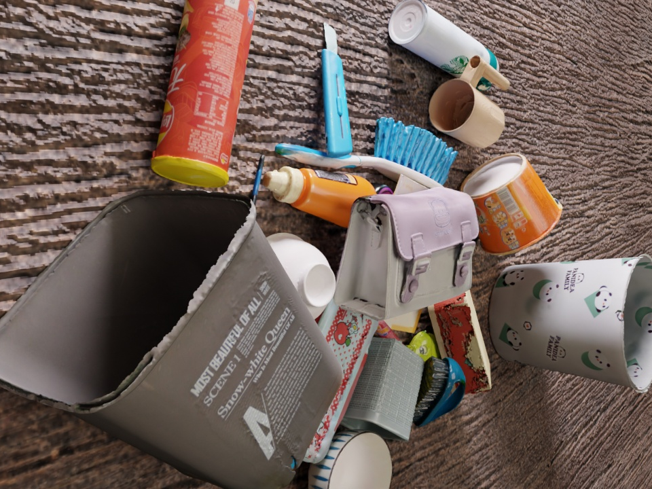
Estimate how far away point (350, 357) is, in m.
0.72
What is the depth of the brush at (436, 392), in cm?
86.9
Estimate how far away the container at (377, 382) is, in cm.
80.8
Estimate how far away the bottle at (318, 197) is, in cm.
74.3
